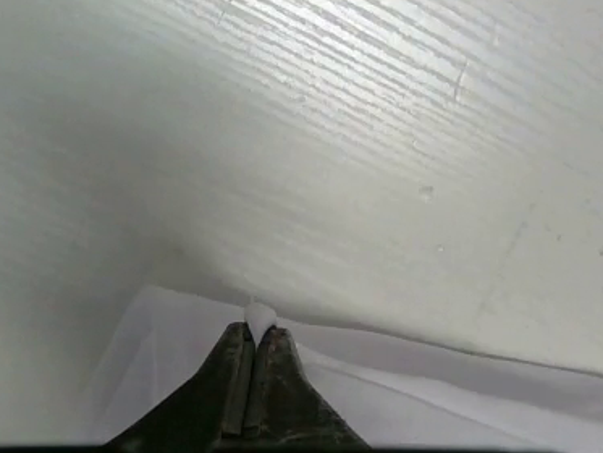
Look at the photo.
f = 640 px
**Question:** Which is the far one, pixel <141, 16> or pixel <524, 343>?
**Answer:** pixel <524, 343>

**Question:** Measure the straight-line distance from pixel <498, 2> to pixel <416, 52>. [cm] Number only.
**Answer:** 2.7

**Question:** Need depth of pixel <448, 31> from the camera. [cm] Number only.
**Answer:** 18.8

